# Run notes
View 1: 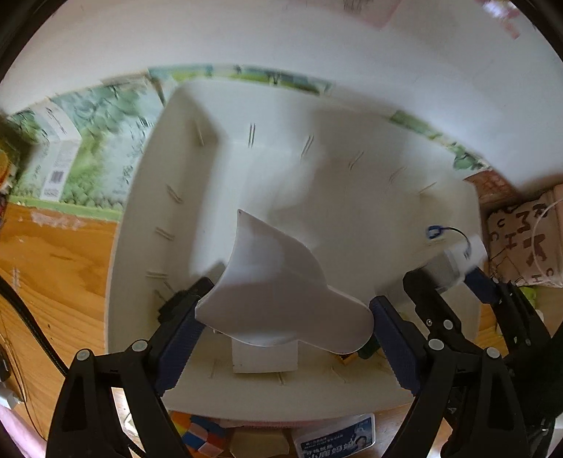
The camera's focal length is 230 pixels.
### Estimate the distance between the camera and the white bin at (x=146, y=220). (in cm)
14.6 centimetres from the camera.

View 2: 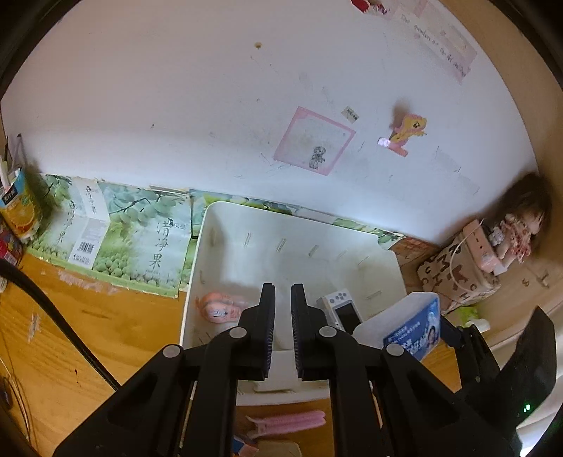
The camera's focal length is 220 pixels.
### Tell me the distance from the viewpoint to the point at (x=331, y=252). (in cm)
Approximately 38.3 centimetres.

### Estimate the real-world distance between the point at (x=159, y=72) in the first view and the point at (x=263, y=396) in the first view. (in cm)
roughly 27.1 centimetres

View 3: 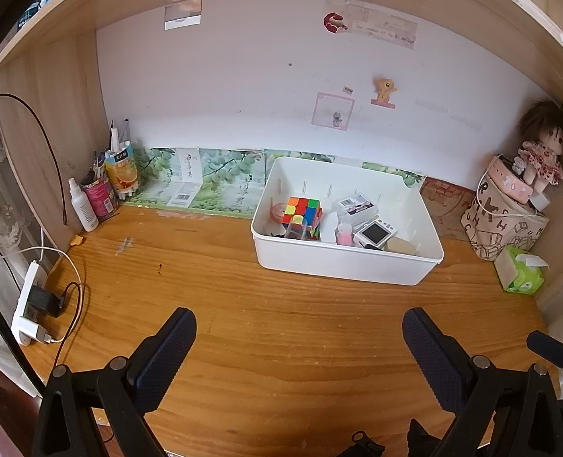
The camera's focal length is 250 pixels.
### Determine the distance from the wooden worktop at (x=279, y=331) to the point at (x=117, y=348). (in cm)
Estimated: 25.7 centimetres.

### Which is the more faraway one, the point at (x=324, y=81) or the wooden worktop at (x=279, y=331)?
Looks like the point at (x=324, y=81).

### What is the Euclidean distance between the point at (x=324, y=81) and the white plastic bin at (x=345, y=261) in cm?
The distance is about 32.7 centimetres.

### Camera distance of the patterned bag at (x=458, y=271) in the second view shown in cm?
The camera is 34.8 centimetres from the patterned bag at (x=458, y=271) in the second view shown.

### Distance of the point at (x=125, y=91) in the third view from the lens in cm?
Looks like 42.8 centimetres.

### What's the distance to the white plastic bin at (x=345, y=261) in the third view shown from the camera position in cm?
It's roughly 36.3 centimetres from the lens.

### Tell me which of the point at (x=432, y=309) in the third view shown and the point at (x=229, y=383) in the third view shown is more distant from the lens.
The point at (x=432, y=309) in the third view shown is further away.

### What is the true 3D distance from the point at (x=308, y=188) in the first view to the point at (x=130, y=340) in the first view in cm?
Straight line: 21.8 centimetres.

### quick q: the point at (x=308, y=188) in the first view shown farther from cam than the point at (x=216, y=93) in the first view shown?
Yep

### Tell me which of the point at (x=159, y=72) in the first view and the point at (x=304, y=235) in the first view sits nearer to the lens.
The point at (x=159, y=72) in the first view is closer to the camera.

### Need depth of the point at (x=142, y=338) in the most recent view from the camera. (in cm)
It's roughly 30.5 centimetres from the lens.

